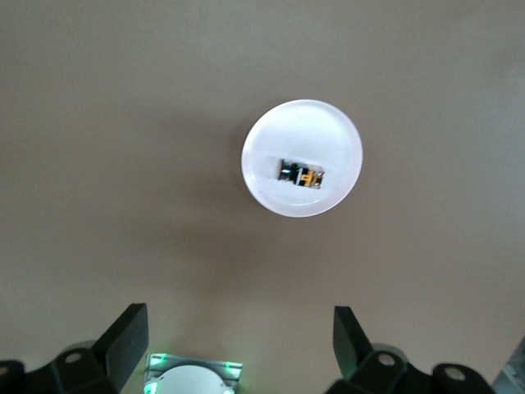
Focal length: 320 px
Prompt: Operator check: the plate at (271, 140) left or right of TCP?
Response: Right

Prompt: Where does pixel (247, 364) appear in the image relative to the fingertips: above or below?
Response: Below

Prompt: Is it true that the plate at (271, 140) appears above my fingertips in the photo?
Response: Yes

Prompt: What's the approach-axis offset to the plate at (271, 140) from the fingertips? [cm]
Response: 33.5 centimetres

